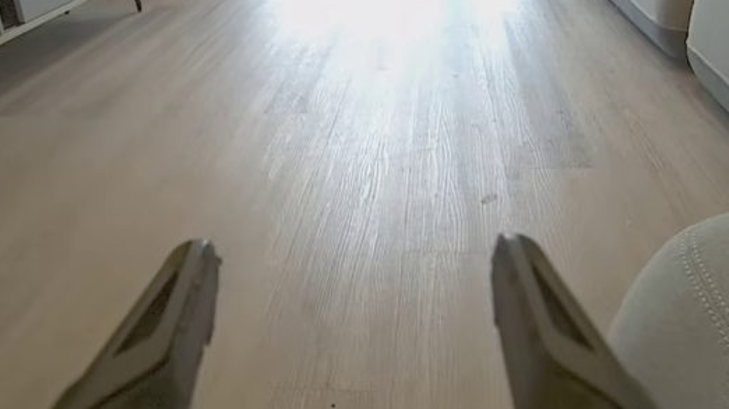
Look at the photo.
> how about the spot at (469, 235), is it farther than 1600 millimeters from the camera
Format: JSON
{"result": false}
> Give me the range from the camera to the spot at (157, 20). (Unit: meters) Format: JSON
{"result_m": 2.534}
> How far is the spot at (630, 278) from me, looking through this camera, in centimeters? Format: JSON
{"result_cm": 100.8}
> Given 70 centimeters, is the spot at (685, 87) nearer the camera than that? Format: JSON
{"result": false}
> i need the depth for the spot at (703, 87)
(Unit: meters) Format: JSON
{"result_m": 1.615}
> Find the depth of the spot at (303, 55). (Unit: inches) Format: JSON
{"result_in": 80.4}
